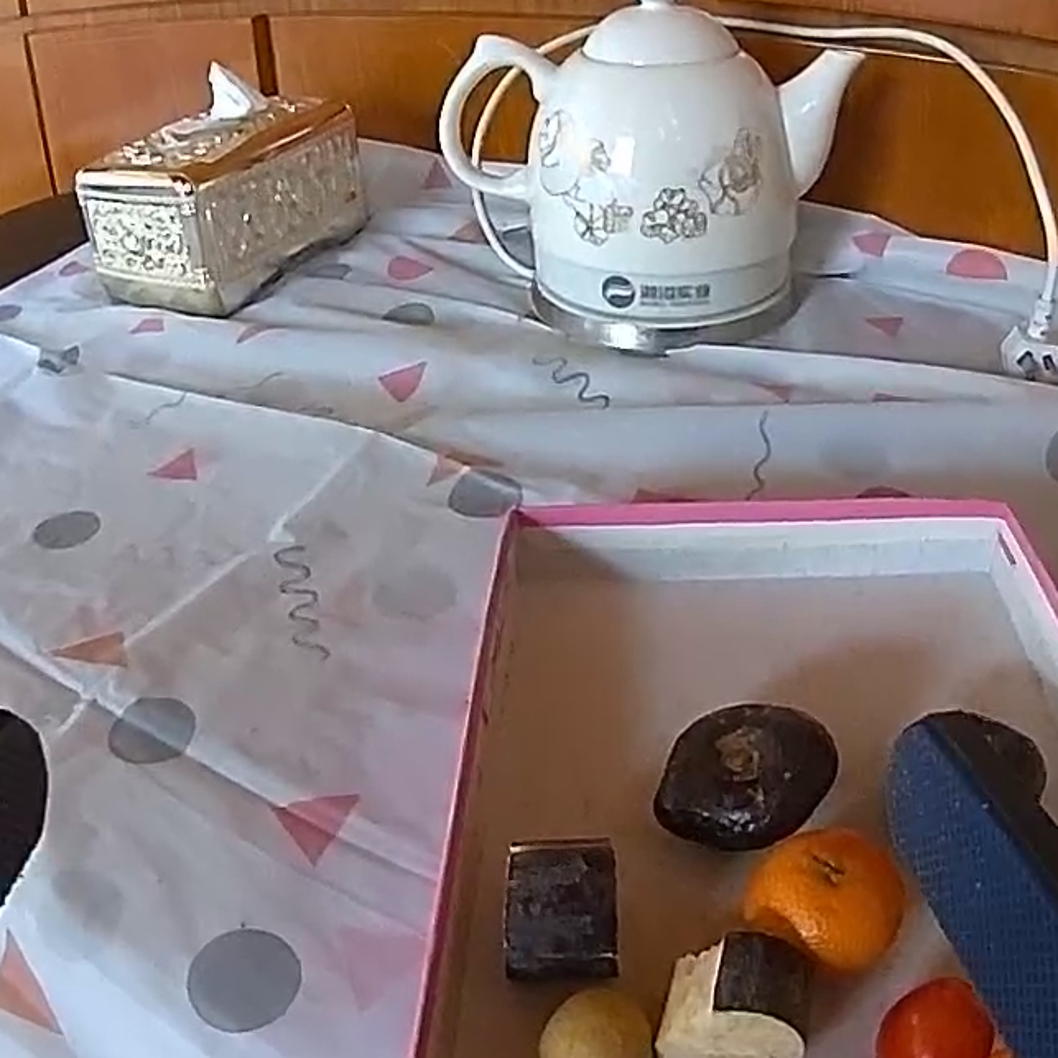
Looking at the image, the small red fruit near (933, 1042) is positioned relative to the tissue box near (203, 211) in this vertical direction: down.
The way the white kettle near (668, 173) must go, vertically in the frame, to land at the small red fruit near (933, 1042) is down.
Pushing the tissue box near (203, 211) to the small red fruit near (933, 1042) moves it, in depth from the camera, closer
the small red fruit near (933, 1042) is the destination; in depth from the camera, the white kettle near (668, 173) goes closer
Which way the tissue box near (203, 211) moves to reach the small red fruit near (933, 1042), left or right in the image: right.
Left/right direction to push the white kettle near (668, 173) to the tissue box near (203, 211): left.
